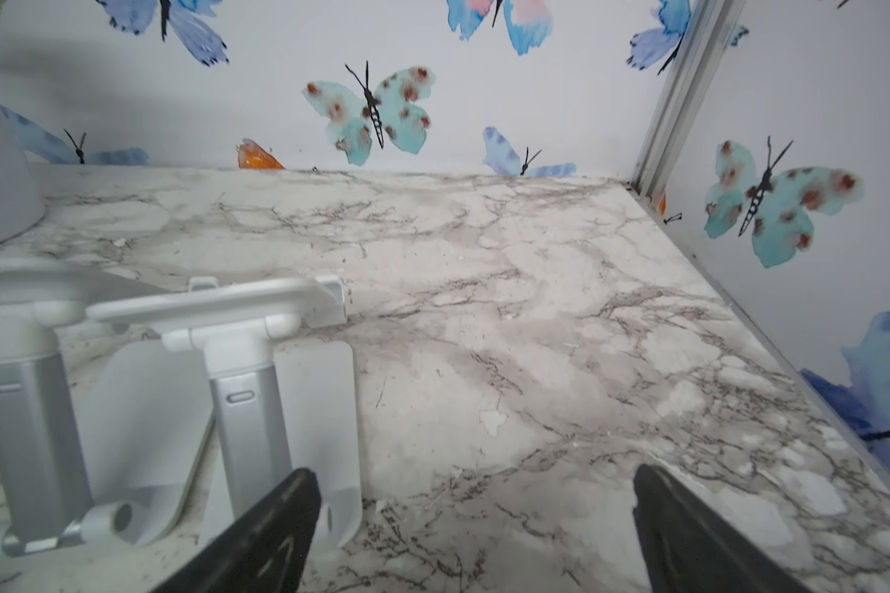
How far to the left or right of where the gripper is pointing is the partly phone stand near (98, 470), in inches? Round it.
left by 7 in
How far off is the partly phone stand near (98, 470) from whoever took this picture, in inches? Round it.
6 in
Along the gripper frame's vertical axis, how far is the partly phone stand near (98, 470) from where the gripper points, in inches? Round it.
down by 2 in
